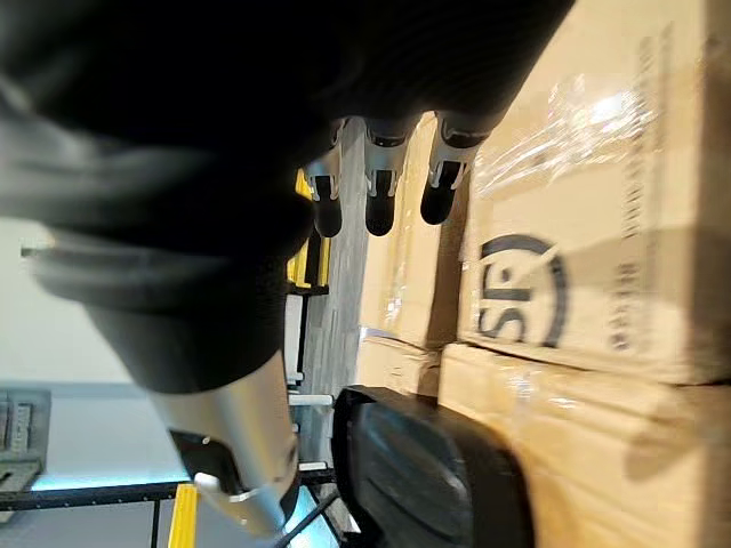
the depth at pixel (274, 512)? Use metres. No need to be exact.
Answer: Roughly 0.10 m from the viewpoint.
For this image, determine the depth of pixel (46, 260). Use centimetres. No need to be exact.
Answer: It's roughly 5 cm from the lens.
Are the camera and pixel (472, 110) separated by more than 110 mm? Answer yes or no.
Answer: No
